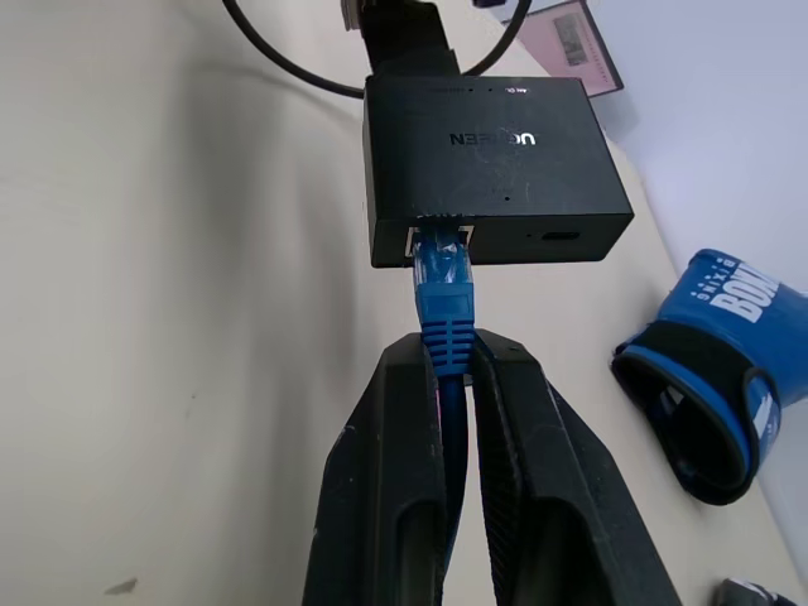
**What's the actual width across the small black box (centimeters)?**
Edge to edge, the small black box spans 5.6 centimeters.

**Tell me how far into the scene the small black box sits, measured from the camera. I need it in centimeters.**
The distance between the camera and the small black box comes out to 11.1 centimeters.

